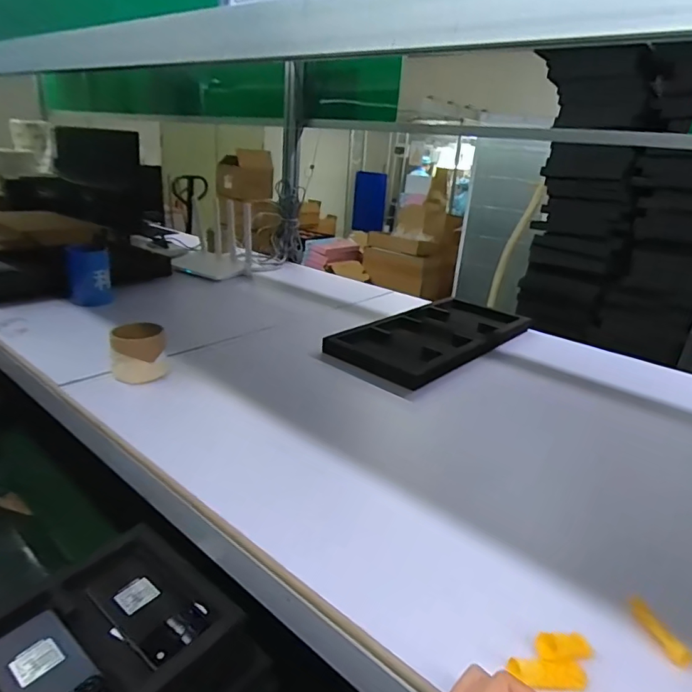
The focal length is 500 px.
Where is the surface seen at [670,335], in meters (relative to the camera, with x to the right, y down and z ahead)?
(1.206, -0.038, 1.842)

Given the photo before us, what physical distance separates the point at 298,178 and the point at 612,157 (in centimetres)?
116.5

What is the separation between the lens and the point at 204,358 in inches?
34.31

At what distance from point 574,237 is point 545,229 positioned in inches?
4.90

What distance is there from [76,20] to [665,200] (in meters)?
1.952

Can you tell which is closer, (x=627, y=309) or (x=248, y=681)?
(x=248, y=681)

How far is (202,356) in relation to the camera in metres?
0.869

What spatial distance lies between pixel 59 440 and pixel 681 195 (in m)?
2.055

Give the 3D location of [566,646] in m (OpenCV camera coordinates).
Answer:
(0.177, 0.241, 0.397)

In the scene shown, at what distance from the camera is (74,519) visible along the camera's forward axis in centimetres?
110.3

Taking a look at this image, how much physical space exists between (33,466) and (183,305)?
0.476 m

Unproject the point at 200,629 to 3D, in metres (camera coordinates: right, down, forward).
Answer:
(-0.165, 0.322, 0.564)

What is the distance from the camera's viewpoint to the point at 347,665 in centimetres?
63.6

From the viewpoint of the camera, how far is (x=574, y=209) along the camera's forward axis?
6.455 feet

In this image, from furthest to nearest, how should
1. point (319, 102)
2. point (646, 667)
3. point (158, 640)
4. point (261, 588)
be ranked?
point (319, 102) → point (261, 588) → point (158, 640) → point (646, 667)

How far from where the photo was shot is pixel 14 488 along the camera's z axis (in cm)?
104.6

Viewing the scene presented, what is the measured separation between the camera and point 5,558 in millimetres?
929

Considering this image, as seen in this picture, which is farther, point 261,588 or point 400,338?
point 400,338

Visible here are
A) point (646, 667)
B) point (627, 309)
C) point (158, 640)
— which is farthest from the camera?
point (627, 309)

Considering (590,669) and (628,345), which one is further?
(628,345)

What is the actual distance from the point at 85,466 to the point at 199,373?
1.392ft

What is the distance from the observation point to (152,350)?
2.588ft

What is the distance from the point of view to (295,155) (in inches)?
66.34
